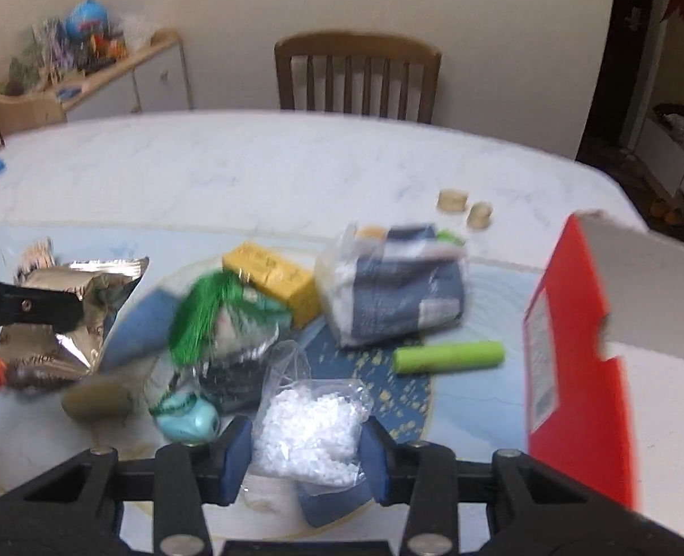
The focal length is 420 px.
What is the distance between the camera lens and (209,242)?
38.3 cm

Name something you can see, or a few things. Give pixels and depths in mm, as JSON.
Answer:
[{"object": "yellow box", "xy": [275, 275], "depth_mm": 304}, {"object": "green tassel", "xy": [204, 320], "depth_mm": 253}, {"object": "blue-and-white pouch", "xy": [395, 292], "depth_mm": 287}, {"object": "green cylinder", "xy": [448, 358], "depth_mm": 276}, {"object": "chair", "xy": [358, 43], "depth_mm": 1031}, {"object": "open red box", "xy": [581, 354], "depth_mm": 200}]

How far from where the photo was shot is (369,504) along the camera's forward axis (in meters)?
0.215

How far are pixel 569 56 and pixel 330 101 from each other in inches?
29.53

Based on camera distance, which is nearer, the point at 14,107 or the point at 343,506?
the point at 343,506

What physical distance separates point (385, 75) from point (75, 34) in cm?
92.7

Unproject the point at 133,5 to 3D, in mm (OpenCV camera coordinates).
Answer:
(-627, -894, 1010)

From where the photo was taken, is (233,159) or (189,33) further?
(189,33)

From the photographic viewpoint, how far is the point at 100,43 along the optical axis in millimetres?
903

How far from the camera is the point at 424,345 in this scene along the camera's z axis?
302 mm

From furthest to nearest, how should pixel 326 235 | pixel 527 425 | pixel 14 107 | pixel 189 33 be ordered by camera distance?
pixel 189 33 > pixel 14 107 > pixel 326 235 > pixel 527 425

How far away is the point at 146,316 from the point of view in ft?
1.028

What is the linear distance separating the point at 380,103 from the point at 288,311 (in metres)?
1.049

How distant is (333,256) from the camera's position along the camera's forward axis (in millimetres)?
279

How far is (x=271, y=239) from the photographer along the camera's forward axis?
38.5 cm

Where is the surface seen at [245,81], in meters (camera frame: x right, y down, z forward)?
(-0.288, -0.629, 1.202)

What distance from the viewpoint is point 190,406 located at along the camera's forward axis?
233 millimetres

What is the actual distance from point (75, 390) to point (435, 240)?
274mm
